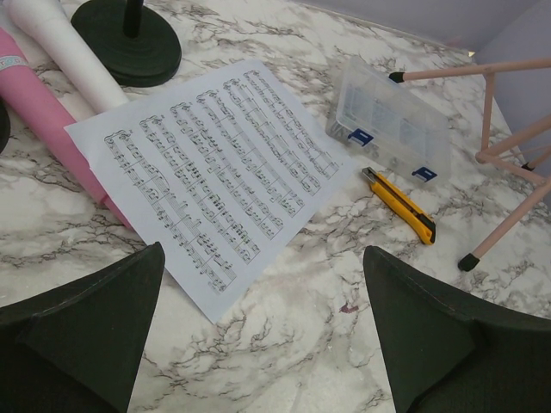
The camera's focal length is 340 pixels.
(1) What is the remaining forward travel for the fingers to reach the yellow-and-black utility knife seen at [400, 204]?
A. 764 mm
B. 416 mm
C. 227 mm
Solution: C.
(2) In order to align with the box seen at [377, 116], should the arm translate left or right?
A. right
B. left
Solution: A.
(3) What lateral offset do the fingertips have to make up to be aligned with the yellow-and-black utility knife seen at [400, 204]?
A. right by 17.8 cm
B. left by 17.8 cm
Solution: A.
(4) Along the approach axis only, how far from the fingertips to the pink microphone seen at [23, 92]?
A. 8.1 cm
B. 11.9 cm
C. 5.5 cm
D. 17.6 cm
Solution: D.
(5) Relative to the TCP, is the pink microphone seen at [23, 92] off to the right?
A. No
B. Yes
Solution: A.
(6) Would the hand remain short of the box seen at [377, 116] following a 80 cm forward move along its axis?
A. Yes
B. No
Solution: B.
